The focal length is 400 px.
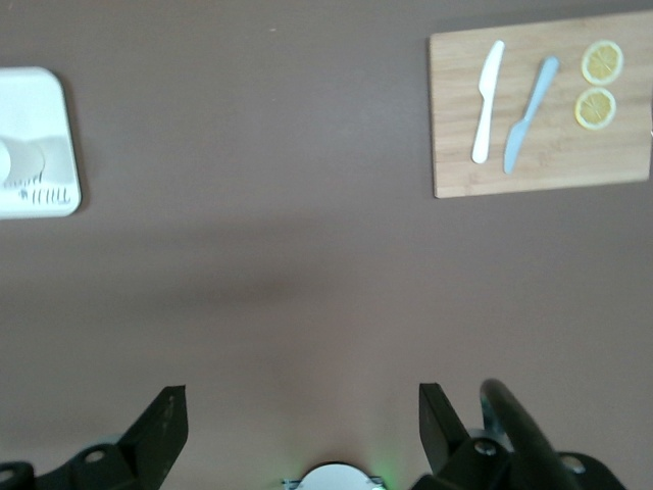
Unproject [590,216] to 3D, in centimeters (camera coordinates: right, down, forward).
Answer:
(42.5, -4.8, 63.6)

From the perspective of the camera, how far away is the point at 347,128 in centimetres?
61.0

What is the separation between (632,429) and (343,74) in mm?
811

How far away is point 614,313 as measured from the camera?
0.672 metres

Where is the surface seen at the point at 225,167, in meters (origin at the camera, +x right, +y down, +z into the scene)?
(-0.163, -0.125, 0.625)

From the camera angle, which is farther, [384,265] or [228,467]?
[228,467]

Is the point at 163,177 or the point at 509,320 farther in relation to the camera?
the point at 509,320

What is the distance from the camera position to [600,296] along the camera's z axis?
66.5 centimetres

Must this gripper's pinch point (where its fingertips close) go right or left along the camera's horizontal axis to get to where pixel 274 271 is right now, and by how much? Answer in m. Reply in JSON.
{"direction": "left", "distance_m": 0.079}

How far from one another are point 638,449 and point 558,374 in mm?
226

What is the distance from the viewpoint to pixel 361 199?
63.4 centimetres

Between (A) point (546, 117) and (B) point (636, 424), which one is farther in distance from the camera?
(B) point (636, 424)

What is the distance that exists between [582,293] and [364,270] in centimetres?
37.2

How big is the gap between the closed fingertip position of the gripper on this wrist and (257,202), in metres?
0.501

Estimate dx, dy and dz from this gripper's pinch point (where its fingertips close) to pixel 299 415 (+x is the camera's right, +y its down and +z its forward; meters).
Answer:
(-0.043, 0.250, 0.555)

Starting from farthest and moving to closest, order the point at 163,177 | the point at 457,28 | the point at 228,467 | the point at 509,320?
the point at 228,467
the point at 509,320
the point at 163,177
the point at 457,28

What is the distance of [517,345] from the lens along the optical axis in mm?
685

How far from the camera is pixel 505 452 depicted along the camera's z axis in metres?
0.099

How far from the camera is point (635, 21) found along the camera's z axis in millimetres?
573

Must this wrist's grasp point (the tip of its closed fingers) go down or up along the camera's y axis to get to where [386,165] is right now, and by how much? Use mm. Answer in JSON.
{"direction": "up", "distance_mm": 187}

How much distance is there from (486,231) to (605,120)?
24.1 cm

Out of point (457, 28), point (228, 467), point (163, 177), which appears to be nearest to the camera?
point (457, 28)

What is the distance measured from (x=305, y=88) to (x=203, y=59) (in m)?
0.159

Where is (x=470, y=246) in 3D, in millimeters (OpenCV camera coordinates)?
(233, 0, 648)

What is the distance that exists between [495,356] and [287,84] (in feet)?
1.882

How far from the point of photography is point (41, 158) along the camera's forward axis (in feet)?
2.035

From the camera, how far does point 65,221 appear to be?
0.646 m
